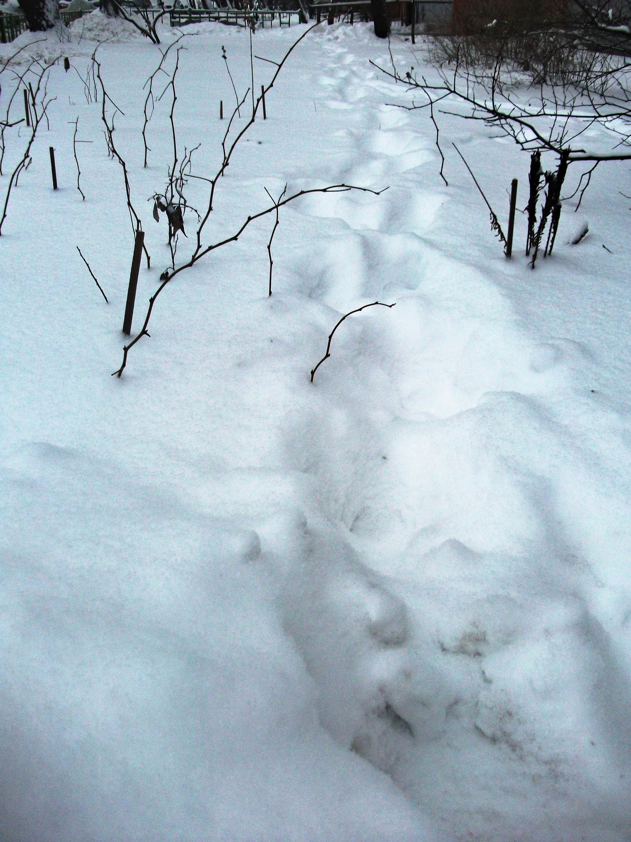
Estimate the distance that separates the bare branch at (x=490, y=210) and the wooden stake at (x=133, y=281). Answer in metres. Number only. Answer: 1.39
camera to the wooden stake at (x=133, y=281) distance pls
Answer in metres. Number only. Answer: 2.28
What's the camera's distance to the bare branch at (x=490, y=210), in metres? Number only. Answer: 2.93
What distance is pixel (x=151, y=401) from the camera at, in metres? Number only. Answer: 2.16
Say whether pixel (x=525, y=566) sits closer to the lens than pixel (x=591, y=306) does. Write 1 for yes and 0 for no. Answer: 1
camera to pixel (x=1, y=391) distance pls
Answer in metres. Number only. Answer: 2.13
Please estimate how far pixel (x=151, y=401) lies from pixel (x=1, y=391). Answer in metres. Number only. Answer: 0.40
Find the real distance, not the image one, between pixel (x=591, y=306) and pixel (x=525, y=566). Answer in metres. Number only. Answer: 1.12
